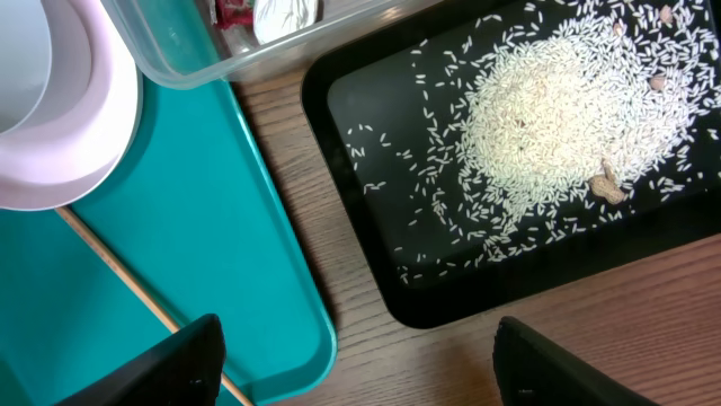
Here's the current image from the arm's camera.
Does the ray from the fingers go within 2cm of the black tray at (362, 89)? No
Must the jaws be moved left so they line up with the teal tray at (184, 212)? Yes
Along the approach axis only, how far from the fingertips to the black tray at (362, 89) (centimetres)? 18.6cm
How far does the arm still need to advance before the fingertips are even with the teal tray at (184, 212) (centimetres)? 17.4cm
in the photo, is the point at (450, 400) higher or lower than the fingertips Lower
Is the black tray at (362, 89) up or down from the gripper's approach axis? Up
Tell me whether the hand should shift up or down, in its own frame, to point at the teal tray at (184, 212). Down
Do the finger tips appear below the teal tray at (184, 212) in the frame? Yes
